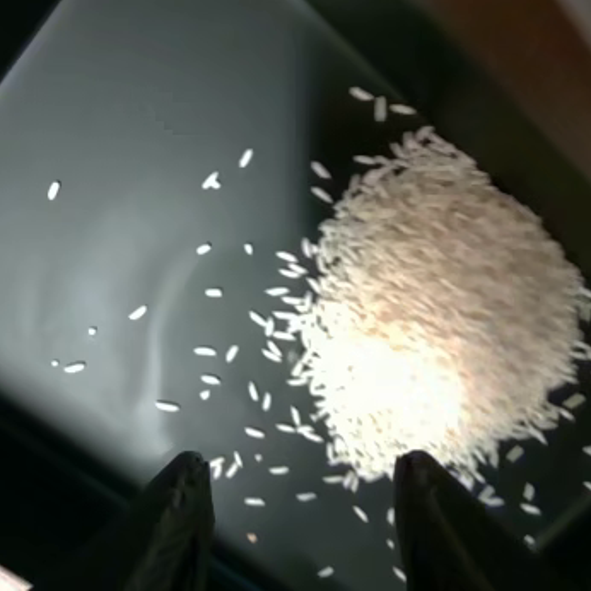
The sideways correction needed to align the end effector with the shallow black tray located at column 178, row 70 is 3.5 cm left.
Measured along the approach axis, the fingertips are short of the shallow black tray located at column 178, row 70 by 10.3 cm.
